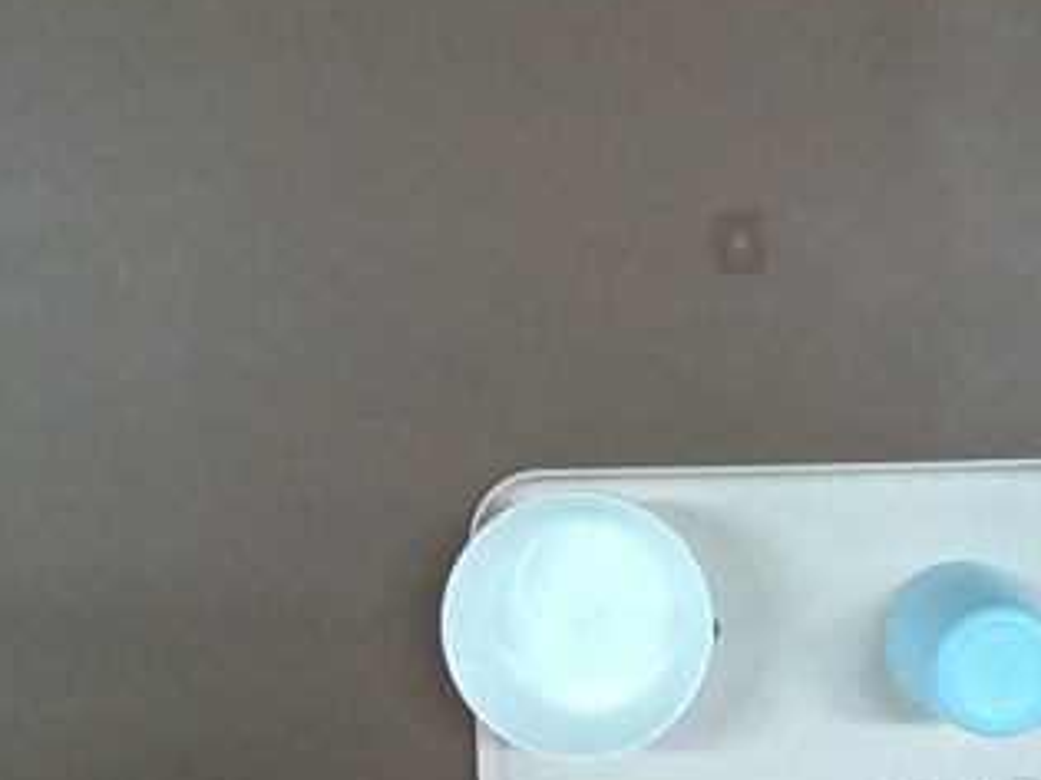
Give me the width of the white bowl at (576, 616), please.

The estimated width of the white bowl at (576, 616) is 4.7 inches.

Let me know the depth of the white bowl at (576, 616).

The white bowl at (576, 616) is at a depth of 23.5 inches.

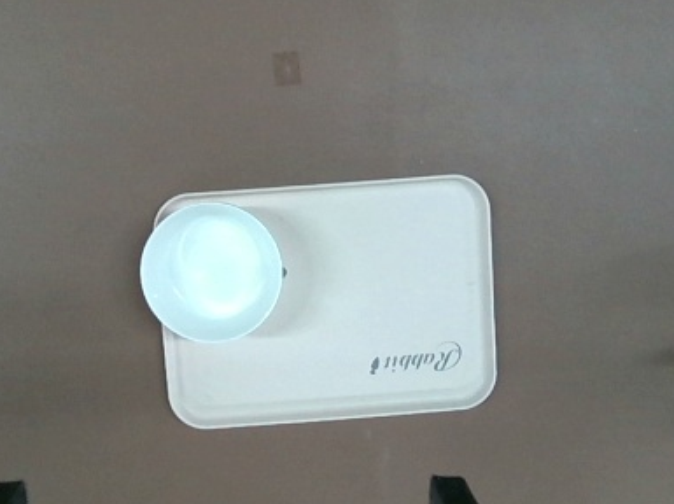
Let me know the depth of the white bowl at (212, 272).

The white bowl at (212, 272) is at a depth of 23.8 inches.

